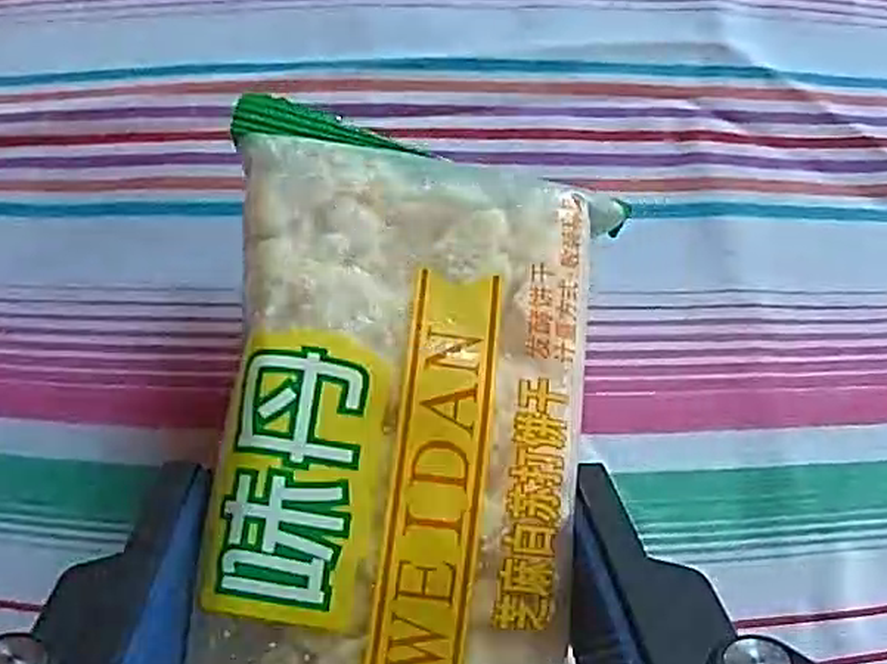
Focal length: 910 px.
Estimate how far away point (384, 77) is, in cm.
16.9
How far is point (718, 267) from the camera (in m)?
0.150
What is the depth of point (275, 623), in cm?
10.0
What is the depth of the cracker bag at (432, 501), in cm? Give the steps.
Physical span ≈ 4.3 cm
Edges: (215, 477), (568, 517)
Apparent span = √((568 - 215)² + (517 - 477)²) = 355 px
Depth = focal length × physical span / apparent span = 910 × 4.3 / 355 = 11.0 cm
